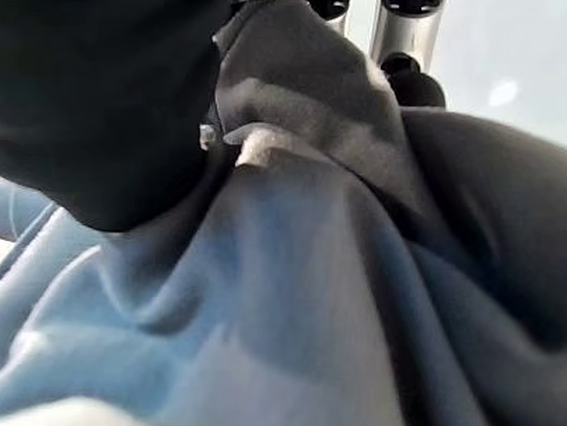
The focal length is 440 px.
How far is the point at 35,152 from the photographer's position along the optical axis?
0.066 meters

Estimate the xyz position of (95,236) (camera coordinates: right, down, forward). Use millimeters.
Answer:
(-35, 4, 82)

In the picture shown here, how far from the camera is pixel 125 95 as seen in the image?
0.060 metres

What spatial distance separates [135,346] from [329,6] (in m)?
0.097

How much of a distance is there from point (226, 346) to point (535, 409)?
44 millimetres

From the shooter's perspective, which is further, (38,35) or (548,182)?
(548,182)

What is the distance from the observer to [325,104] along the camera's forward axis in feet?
0.305

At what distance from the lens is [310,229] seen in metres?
0.068

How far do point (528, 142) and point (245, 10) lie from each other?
6.8 cm

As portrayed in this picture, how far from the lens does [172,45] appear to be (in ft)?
0.192

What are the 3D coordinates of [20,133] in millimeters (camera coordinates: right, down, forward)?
(-38, -11, 63)

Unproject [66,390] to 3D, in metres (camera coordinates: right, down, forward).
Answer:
(-0.033, 0.027, 0.068)

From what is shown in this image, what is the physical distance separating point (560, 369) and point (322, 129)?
5.6 centimetres

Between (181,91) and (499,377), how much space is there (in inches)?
2.45

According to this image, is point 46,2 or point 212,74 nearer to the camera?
point 46,2

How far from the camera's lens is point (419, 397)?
63mm

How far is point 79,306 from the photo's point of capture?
0.247 feet

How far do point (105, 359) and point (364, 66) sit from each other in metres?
0.077

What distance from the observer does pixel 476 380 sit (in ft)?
0.212

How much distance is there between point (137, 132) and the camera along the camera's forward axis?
0.066 metres
